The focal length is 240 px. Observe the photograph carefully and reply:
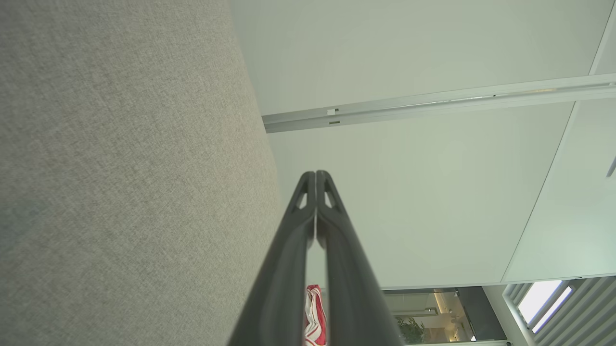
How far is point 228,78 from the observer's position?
289mm

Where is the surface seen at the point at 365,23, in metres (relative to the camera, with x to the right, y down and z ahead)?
(0.146, -0.366, 0.587)

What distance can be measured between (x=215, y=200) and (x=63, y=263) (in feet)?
0.44

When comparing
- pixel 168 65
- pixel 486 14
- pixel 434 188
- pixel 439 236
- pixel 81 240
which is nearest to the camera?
pixel 81 240

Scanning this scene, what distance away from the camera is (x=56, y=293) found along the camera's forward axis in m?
0.11

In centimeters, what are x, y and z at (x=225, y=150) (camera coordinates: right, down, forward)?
(-9.4, -1.9, 26.9)

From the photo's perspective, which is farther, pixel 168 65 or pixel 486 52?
pixel 486 52

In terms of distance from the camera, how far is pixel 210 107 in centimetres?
24.6

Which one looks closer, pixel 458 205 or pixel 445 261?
pixel 458 205

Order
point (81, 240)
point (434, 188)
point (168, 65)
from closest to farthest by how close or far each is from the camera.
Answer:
point (81, 240) < point (168, 65) < point (434, 188)

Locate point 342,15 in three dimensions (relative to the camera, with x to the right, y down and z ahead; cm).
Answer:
(8.7, -38.5, 58.4)

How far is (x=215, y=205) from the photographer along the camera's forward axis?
0.24 m

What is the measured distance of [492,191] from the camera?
80.6 centimetres

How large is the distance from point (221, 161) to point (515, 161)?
917 millimetres

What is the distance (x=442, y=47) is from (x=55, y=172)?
76.2 cm

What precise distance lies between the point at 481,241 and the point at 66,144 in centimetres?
119.7

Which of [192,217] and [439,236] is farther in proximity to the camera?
[439,236]

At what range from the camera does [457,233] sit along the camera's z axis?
35.95 inches

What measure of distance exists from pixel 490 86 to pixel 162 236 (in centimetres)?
83.4

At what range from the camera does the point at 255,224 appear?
330mm

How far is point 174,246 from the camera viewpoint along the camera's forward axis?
0.610ft

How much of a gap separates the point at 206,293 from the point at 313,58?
2.014 ft

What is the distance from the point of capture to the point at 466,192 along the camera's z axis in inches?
32.18
